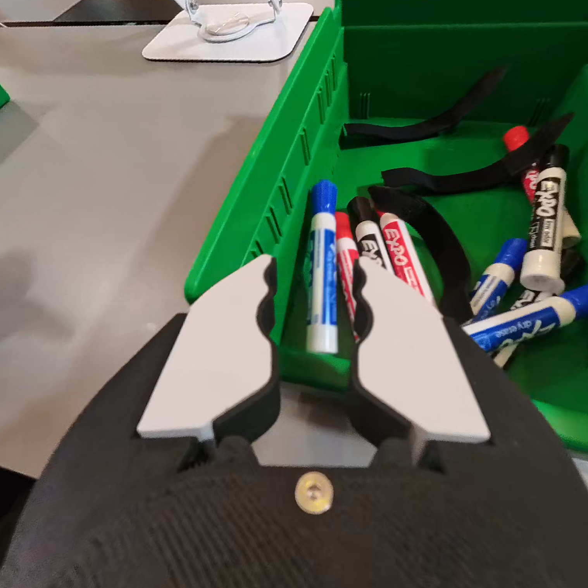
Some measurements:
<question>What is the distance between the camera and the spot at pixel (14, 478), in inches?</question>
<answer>12.5 inches.</answer>
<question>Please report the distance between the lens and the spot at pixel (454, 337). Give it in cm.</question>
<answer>8.5 centimeters.</answer>
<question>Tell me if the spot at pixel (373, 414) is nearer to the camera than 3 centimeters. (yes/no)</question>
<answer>No.</answer>
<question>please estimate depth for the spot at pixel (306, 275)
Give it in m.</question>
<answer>0.227 meters.</answer>
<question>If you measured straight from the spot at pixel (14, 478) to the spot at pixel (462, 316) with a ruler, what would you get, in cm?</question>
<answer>41.1 centimeters.</answer>
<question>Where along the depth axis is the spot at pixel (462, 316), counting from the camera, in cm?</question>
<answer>17.4 centimeters.</answer>
